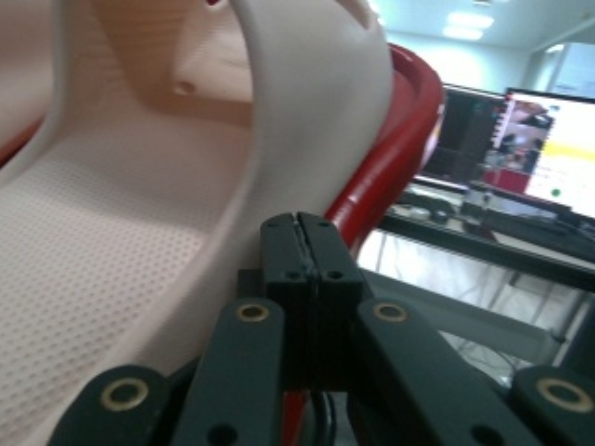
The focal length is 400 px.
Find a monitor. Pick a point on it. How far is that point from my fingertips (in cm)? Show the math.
Where the fingertips would meet: pixel (291, 253), depth ≈ 11.2 cm
Monitor: pixel (571, 153), depth ≈ 127.7 cm
Forward = object depth - fingertip depth = 127.7 - 11.2 = 116.5 cm
Right of the fingertips ≈ 99.1 cm
Down from the fingertips ≈ -23.4 cm
Total distance = √(forward² + right² + down²) = √(116.5² + 99.1² + (-23.4)²) = 154.7 cm
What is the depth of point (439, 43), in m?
4.191
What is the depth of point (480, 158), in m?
1.427
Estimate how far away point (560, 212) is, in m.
1.322
